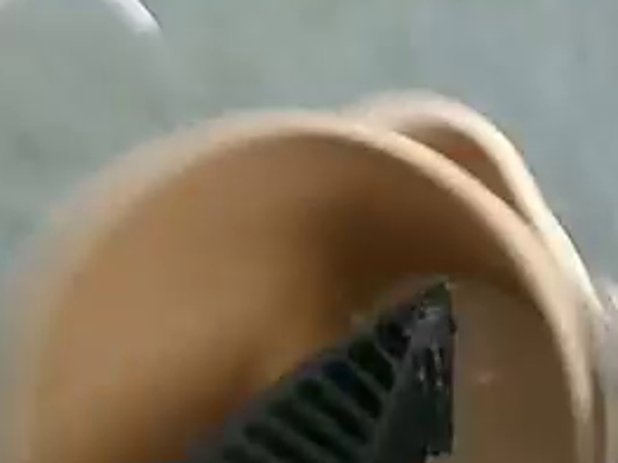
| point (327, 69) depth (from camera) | 32.5 cm. |
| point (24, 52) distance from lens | 37.1 cm. |
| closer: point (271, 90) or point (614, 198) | Point (614, 198). |
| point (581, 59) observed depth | 29.5 cm. |
